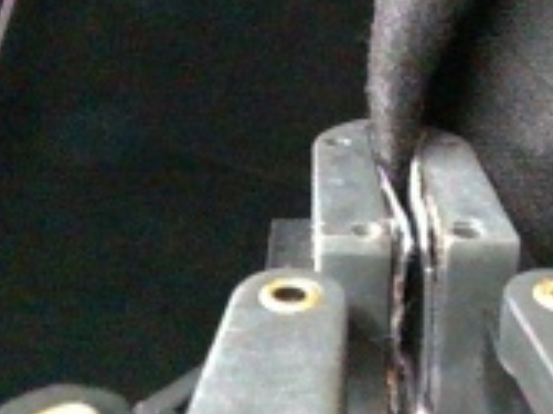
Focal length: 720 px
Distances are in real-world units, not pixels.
Question: What is the distance between the point at (197, 273) and the point at (220, 41), measured point to point? Round it. Don't use digits.
Answer: forty-two centimetres

Question: Estimate the true distance between the point at (54, 339) and the point at (91, 41). Round it. Don't use digits.
Answer: fifty-two centimetres

Question: The point at (91, 104) is how far from the camera? Round it. Don't use digits.
Answer: one hundred eighteen centimetres

Question: Given 90 centimetres, is the point at (220, 41) nearer the camera than that? Write 1 for yes and 0 for no.
Answer: 0

Question: how far apart the point at (216, 81) and the point at (81, 223)
Round it. Don't use digits.
Answer: thirty-three centimetres

